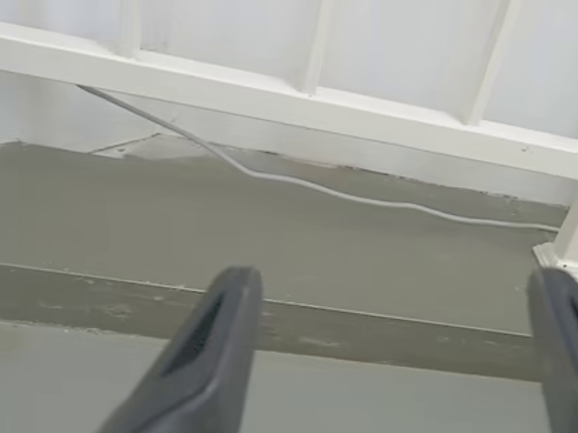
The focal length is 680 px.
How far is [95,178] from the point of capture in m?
0.867

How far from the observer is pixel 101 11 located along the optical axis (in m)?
0.812

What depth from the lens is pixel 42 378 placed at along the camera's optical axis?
687mm

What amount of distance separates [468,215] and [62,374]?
0.571m

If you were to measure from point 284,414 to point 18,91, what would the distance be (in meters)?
0.513

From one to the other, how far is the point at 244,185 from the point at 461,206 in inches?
12.47

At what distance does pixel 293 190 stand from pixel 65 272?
0.325 meters

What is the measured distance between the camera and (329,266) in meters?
0.797

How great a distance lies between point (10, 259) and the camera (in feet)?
2.337

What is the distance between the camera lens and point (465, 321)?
29.65 inches

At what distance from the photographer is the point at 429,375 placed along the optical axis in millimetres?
768

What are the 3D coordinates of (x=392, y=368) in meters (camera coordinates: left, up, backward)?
(-0.120, -0.176, -0.766)

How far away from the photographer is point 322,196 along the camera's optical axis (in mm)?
922

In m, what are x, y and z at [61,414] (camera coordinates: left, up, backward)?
(0.213, -0.187, -0.655)

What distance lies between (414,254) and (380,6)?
0.301 metres

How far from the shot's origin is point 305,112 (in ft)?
2.432

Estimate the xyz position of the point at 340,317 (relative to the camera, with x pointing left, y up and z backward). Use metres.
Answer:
(-0.056, -0.111, -0.736)

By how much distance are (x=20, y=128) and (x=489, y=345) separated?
642mm
